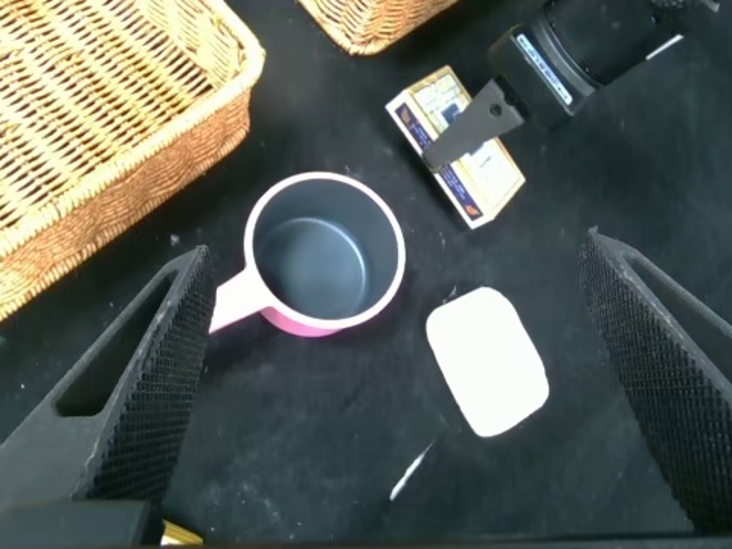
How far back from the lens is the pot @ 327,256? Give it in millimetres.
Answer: I'd say 311 mm.
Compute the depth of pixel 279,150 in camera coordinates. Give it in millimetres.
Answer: Close to 322 mm.
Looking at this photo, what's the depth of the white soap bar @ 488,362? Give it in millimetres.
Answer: The depth is 308 mm.
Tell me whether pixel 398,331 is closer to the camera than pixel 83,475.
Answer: Nope
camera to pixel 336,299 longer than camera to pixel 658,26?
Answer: Yep
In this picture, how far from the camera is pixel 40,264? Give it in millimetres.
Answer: Looks like 237 mm.
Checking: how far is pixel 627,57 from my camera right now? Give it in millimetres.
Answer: 229 mm.
